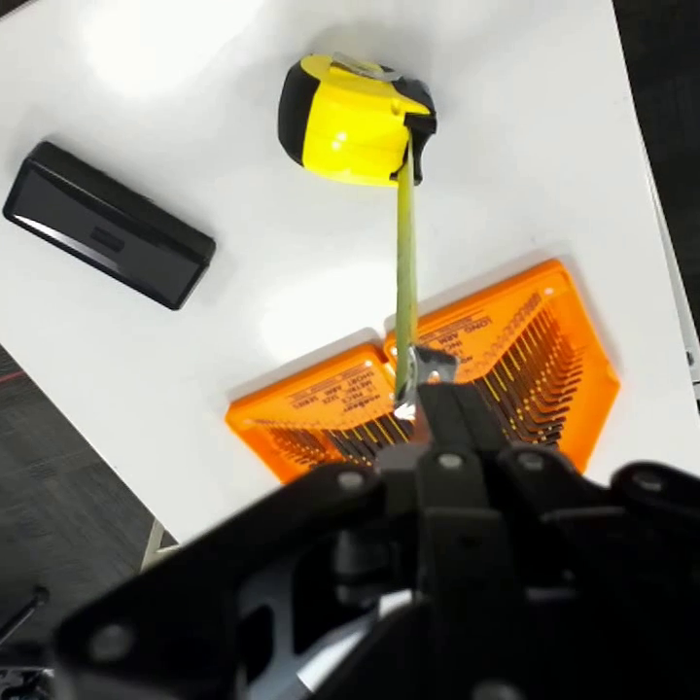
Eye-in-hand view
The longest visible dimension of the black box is 12cm.
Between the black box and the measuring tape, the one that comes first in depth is the measuring tape.
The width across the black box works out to 5cm.
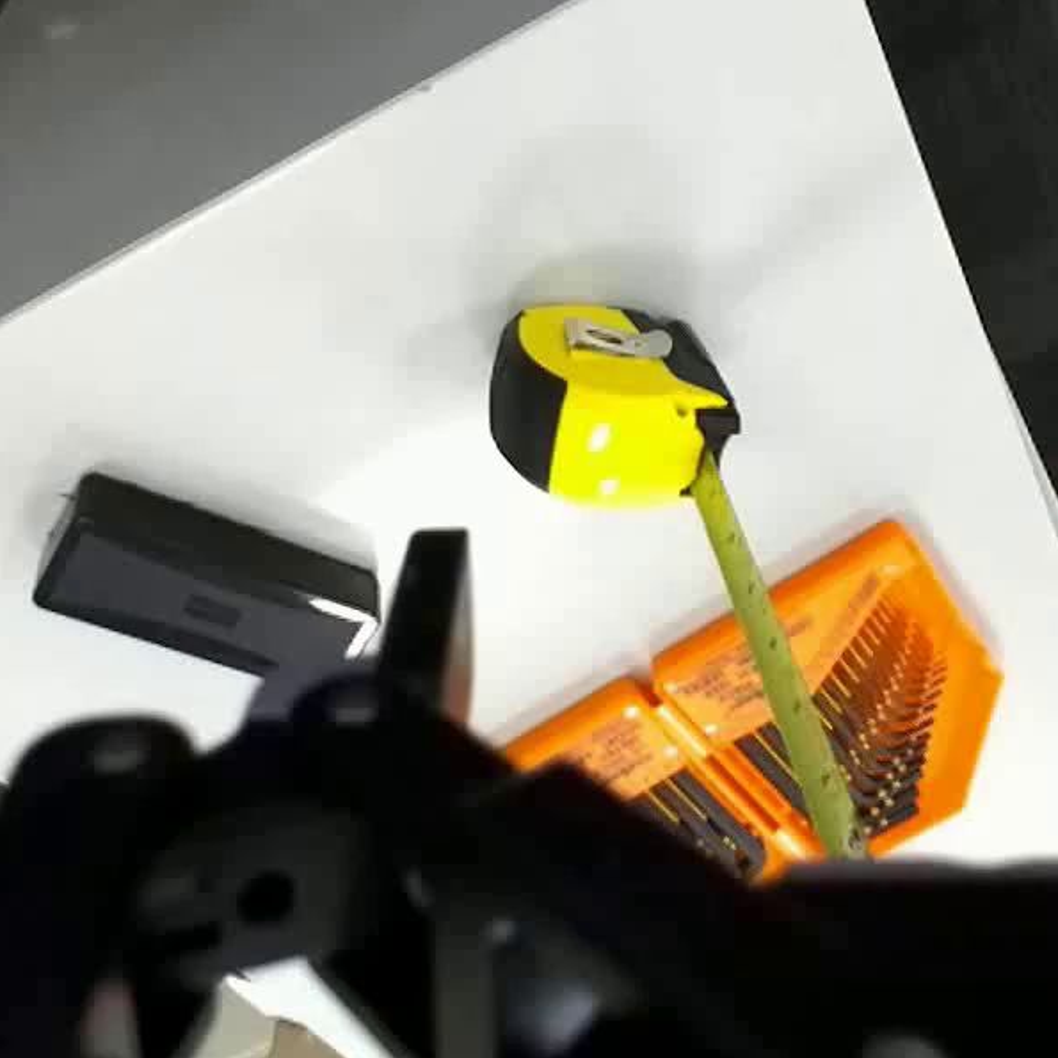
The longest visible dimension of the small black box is 12cm.
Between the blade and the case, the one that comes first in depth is the blade.
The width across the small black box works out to 5cm.
